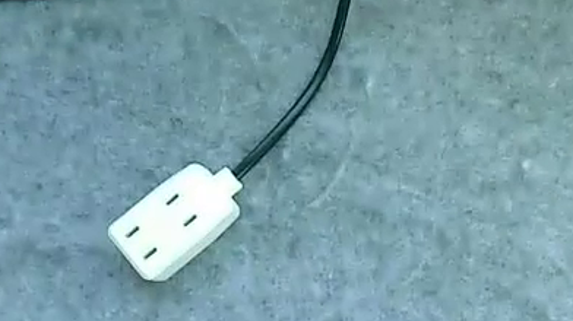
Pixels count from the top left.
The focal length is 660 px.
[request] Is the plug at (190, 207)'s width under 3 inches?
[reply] Yep
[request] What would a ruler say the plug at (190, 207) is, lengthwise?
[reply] Approximately 2.3 inches
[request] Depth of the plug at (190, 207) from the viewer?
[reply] Approximately 11.1 inches
